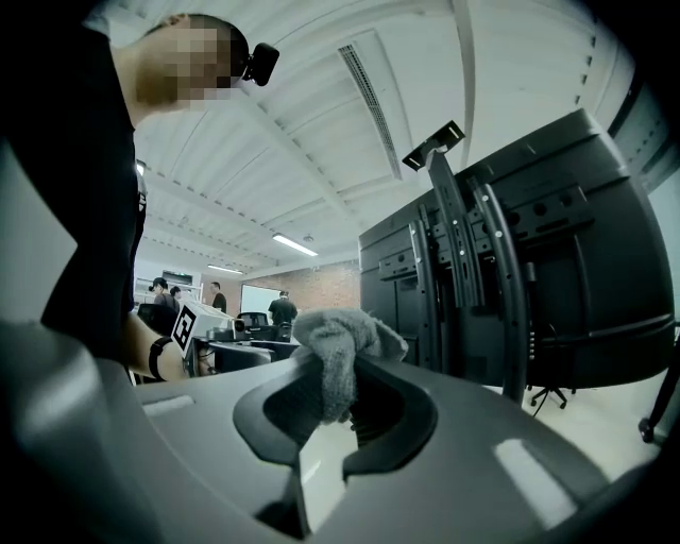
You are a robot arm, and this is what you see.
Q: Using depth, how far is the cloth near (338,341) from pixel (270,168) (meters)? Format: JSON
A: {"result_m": 2.343}
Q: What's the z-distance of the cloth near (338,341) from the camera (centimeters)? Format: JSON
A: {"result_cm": 9.1}
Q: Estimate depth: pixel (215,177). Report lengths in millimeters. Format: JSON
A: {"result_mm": 1771}
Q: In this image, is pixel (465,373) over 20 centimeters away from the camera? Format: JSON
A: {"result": true}
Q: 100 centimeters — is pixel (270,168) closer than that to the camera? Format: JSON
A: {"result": false}
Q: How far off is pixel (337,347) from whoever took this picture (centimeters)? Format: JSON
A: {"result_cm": 8.8}
